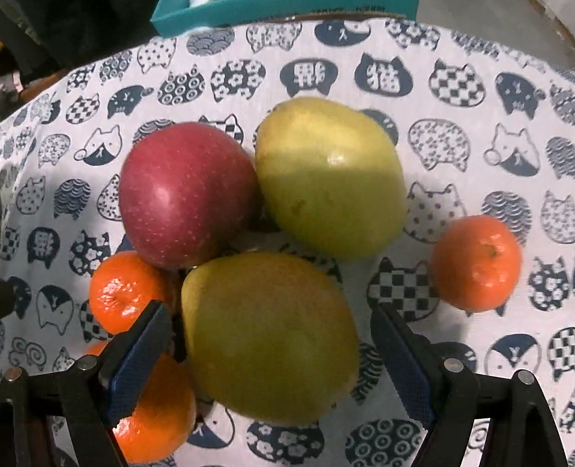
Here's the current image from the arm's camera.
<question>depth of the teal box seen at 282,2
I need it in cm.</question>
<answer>Roughly 25.9 cm.</answer>
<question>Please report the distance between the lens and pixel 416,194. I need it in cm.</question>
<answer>Roughly 15.4 cm.</answer>
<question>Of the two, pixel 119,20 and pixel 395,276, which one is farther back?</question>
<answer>Pixel 119,20.</answer>
